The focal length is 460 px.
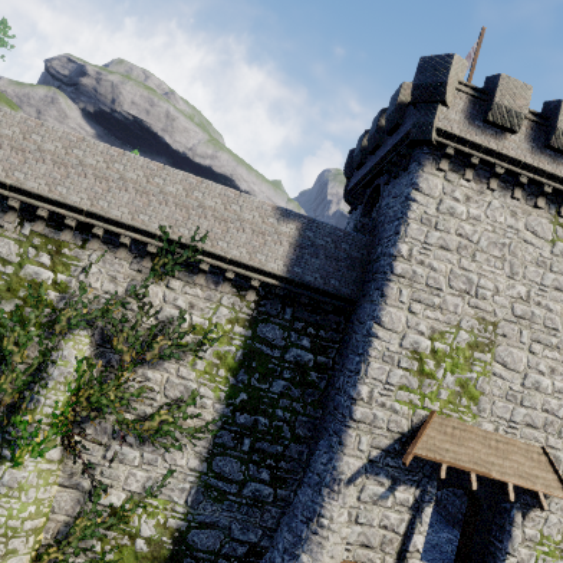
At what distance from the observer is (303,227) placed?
17830mm

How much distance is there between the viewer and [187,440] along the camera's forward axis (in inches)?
686

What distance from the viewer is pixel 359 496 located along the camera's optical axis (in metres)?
15.0

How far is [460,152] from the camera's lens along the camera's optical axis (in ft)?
52.0

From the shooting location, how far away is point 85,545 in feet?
55.5

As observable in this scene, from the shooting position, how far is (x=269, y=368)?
58.7ft

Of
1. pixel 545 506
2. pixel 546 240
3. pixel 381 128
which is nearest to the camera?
pixel 545 506

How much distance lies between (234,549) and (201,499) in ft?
7.02

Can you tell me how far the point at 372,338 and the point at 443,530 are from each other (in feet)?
35.4

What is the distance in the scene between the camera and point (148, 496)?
55.7 feet

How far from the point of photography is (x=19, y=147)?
16852 millimetres

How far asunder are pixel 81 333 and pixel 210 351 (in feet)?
15.0

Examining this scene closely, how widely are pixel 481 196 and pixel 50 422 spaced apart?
16879 millimetres

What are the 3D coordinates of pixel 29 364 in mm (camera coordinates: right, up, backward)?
(-8675, -2778, -16999)

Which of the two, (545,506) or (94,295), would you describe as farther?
(94,295)

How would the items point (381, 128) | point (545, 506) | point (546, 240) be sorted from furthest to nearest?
point (381, 128) → point (546, 240) → point (545, 506)

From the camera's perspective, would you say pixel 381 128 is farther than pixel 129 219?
Yes

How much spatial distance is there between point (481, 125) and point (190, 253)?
11.6 meters

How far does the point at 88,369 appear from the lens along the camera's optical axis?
16.8m

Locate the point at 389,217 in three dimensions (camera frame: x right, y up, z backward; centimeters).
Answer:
(419, 248, -1712)

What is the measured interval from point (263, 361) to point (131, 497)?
631 cm

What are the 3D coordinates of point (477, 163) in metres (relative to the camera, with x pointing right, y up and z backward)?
(7.09, 4.29, -15.75)
